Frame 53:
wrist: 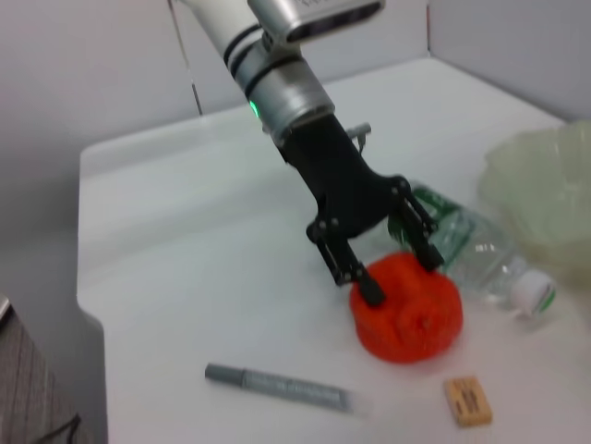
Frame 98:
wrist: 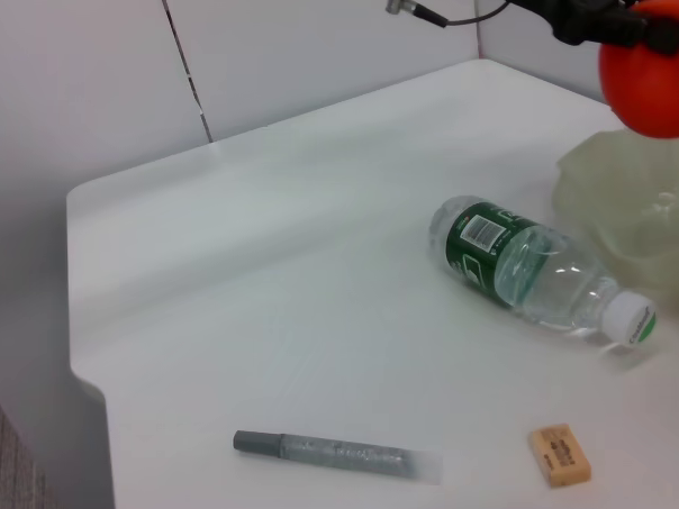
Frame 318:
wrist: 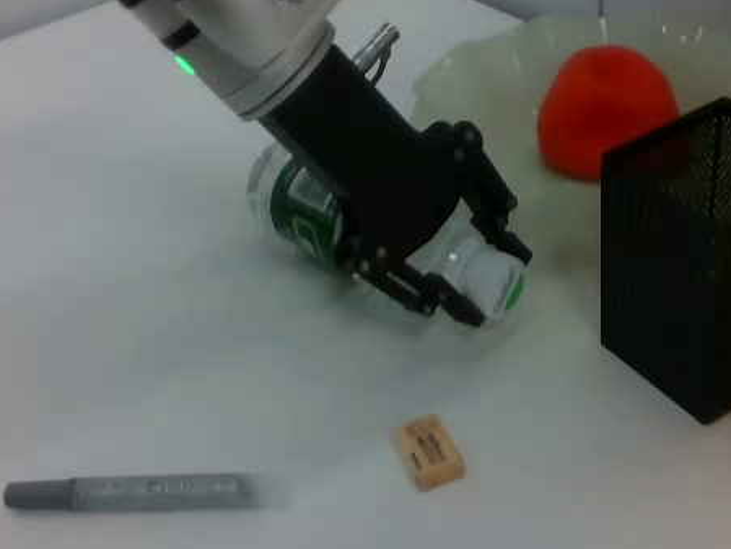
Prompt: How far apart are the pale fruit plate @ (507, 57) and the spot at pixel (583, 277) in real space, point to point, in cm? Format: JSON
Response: {"answer_cm": 18.9}

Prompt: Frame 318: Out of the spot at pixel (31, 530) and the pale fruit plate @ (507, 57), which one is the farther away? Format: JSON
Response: {"answer": "pale fruit plate @ (507, 57)"}

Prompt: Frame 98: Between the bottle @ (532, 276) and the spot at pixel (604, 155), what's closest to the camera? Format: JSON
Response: {"answer": "bottle @ (532, 276)"}

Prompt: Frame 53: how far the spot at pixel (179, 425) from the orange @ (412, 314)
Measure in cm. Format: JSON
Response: {"answer_cm": 18.6}

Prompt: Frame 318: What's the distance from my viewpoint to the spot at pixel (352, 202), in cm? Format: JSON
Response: {"answer_cm": 43.5}

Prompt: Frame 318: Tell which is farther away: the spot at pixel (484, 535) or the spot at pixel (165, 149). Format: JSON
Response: {"answer": "spot at pixel (165, 149)"}

